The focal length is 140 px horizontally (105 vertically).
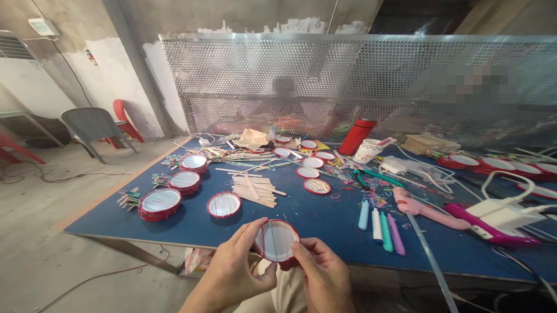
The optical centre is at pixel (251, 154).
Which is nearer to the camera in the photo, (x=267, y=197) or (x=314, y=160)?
(x=267, y=197)

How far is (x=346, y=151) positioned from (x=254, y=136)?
401 millimetres

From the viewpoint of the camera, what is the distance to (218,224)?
0.943ft

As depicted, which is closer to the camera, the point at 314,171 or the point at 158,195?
the point at 158,195

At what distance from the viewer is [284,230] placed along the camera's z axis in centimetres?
22.8

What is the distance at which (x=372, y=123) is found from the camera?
0.487m

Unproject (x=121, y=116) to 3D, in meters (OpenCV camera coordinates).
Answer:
(-1.995, -0.777, 2.106)

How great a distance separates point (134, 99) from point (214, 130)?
82.92 inches

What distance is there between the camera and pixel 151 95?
199.4 centimetres

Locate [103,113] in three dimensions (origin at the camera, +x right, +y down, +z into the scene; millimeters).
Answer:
(-1609, -599, 1492)

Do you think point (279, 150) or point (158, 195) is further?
point (279, 150)

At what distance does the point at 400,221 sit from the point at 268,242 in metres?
0.315

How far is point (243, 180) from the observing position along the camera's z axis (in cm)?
40.6

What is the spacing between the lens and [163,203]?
0.284 metres

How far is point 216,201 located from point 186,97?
23.70 inches

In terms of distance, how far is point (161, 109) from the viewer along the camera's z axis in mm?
2302

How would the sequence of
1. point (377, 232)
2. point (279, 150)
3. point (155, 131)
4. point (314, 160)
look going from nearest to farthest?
point (377, 232)
point (314, 160)
point (279, 150)
point (155, 131)

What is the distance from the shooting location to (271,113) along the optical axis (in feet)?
3.979

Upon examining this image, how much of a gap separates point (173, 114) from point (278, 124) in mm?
2415

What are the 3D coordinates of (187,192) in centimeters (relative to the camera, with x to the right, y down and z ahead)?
(-16.3, 12.7, 35.0)

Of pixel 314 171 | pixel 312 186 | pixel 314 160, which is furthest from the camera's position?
pixel 314 160

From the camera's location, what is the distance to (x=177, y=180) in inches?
14.14

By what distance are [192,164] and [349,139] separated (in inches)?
23.57
